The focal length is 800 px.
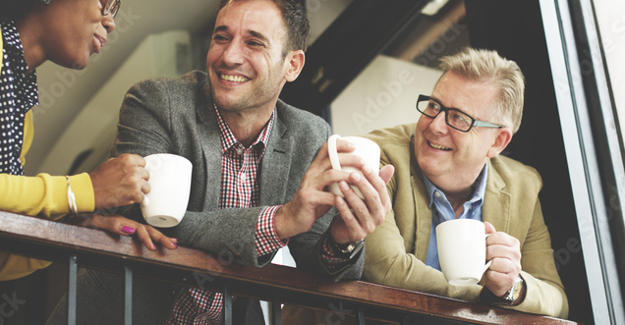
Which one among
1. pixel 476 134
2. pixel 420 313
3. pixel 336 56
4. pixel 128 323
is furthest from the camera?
pixel 336 56

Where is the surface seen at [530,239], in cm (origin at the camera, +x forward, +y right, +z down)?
(216, 59, 21)

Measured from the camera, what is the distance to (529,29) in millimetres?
2373

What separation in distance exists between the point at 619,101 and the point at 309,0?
169 cm

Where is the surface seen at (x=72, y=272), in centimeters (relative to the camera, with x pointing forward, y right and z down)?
(137, -40, 19)

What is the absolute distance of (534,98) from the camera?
91.4 inches

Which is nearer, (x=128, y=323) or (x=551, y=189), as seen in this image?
(x=128, y=323)

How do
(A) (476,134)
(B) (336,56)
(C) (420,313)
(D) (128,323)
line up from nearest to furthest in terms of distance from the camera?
(D) (128,323), (C) (420,313), (A) (476,134), (B) (336,56)

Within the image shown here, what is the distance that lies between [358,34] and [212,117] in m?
1.57

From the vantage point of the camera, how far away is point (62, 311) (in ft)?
5.58

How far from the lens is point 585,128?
224 cm

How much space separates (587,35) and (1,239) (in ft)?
5.58

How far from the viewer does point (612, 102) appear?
87.7 inches

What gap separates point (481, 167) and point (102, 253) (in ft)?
3.80

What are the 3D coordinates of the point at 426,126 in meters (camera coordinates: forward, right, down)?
(2.20, 0.32, -0.10)

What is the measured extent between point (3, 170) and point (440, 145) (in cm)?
111

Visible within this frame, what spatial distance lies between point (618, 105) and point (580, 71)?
6.0 inches

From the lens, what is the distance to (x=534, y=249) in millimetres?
2142

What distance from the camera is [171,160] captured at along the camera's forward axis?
1.46 meters

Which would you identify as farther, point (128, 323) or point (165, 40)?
point (165, 40)

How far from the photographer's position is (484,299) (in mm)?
1837

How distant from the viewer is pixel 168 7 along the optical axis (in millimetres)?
3769

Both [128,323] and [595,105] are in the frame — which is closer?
[128,323]
